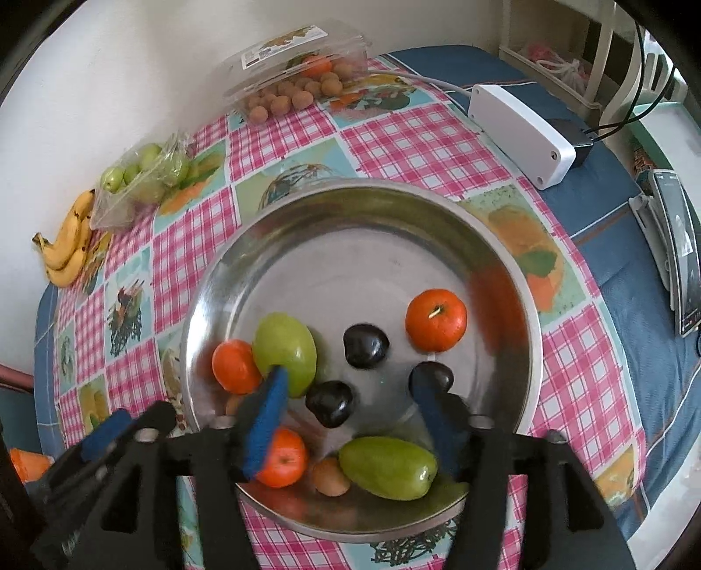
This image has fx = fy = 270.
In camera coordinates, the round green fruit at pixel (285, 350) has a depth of 147 millimeters.
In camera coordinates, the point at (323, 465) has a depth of 136 millimeters.
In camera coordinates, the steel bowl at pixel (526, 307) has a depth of 124 millimeters.
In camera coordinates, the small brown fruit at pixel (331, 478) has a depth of 131 millimeters.
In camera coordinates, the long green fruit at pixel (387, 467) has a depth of 118 millimeters.
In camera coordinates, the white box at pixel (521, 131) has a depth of 157 millimeters.
